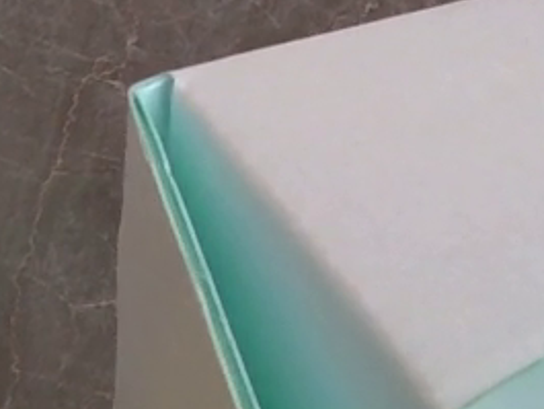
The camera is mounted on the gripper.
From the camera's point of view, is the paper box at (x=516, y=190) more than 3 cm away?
yes
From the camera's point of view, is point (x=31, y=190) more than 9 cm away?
yes
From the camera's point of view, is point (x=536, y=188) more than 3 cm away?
yes
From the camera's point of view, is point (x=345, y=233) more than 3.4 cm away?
yes
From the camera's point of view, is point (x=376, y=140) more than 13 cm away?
no
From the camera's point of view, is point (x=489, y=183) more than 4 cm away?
yes
